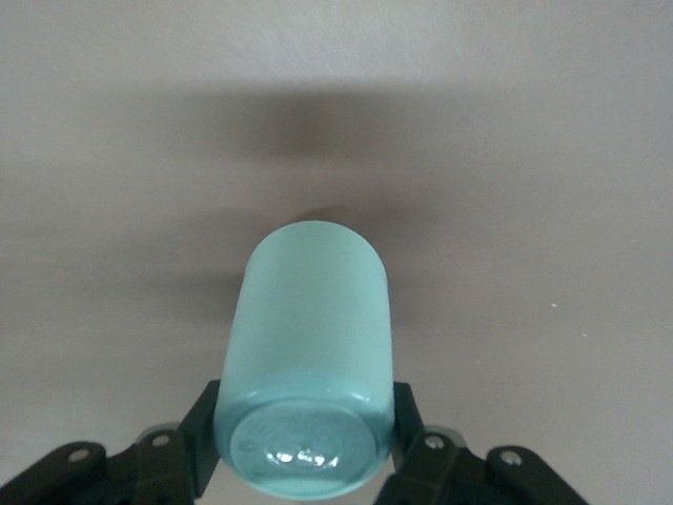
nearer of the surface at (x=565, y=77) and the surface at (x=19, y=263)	the surface at (x=565, y=77)
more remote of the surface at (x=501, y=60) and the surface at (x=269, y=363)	the surface at (x=501, y=60)
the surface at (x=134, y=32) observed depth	7.3in
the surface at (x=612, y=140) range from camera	8.1in
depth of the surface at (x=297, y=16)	7.2in
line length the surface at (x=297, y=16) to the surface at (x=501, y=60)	3.8in
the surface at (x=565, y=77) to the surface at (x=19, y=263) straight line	12.1in
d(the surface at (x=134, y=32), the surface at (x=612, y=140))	9.4in
